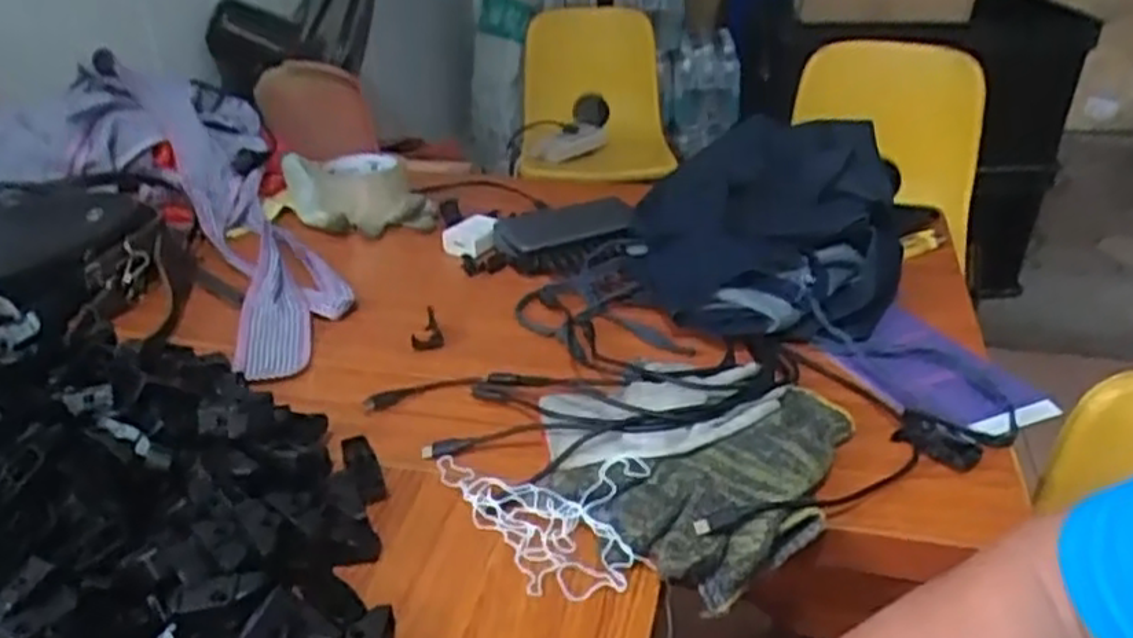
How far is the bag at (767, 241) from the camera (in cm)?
79.3
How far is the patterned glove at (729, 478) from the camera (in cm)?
52.9
